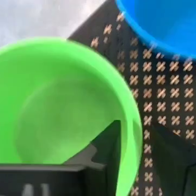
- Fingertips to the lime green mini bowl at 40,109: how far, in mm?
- Around 94 mm.
